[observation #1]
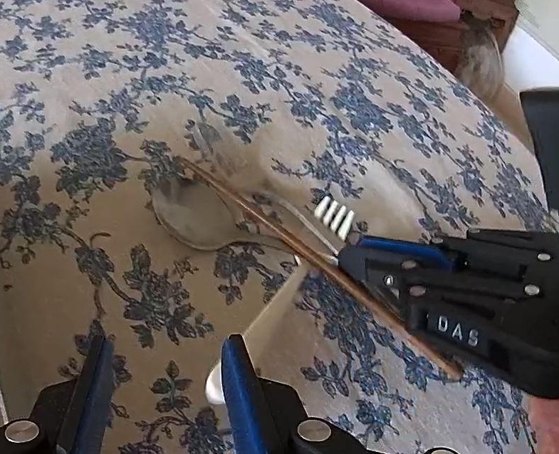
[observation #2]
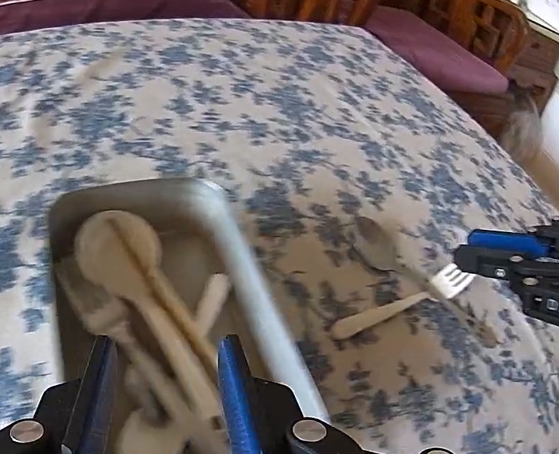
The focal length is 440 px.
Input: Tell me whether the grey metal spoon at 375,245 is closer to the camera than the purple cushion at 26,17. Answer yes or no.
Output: Yes
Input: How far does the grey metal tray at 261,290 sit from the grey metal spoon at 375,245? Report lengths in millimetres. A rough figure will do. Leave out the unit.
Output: 160
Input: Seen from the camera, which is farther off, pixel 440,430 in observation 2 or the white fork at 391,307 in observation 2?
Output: white fork at 391,307 in observation 2
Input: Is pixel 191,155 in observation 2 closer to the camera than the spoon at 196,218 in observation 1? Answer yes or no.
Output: No
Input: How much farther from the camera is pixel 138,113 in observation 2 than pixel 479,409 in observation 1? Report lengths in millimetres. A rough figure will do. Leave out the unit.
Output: 216
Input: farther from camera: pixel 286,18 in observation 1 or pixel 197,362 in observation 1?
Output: pixel 286,18 in observation 1
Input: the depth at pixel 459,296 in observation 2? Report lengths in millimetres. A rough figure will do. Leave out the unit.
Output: 368
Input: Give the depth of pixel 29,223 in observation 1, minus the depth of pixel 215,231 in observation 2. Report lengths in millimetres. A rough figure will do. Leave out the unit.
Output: -102
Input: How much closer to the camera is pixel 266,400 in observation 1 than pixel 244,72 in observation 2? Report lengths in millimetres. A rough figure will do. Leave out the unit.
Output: 468
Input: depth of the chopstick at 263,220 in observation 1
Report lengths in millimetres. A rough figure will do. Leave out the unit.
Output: 256
